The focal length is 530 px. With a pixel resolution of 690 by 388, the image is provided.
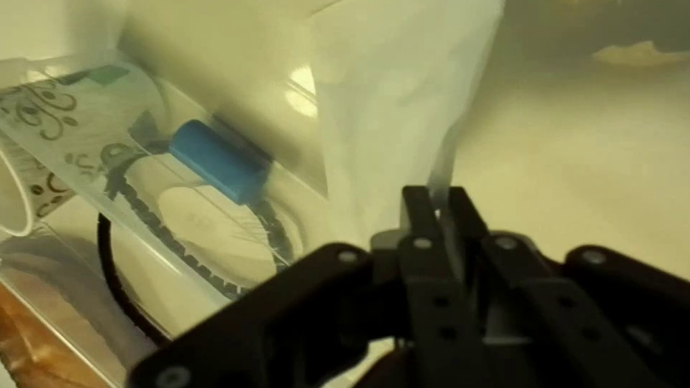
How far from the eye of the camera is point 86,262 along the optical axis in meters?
0.568

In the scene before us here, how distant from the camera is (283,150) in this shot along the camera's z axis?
34.3 cm

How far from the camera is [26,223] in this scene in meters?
0.320

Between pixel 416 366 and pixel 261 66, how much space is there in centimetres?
26.1

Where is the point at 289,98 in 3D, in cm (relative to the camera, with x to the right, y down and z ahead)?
(-3.4, -5.8, 31.6)

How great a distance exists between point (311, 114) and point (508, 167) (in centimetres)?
11.9

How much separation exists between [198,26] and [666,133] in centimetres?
26.1

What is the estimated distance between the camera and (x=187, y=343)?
0.093 metres

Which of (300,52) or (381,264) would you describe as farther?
(300,52)

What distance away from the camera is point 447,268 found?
0.117 meters

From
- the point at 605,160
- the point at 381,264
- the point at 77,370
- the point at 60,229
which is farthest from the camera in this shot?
the point at 77,370

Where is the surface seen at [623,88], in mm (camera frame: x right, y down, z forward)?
(114, -43, 215)

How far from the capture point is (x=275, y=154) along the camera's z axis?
1.142 ft

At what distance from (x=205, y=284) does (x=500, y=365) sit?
401 mm

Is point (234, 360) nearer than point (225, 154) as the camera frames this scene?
Yes

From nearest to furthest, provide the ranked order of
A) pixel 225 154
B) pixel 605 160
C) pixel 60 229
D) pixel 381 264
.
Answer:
pixel 381 264
pixel 605 160
pixel 225 154
pixel 60 229

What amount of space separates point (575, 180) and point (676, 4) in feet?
0.280

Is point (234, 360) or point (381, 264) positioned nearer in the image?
point (234, 360)

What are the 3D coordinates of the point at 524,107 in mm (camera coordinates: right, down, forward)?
(82, -40, 242)

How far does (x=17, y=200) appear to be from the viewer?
33.3 cm

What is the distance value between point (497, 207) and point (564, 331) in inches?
7.61

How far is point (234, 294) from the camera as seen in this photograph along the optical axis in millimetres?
448

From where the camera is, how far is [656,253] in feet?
0.805
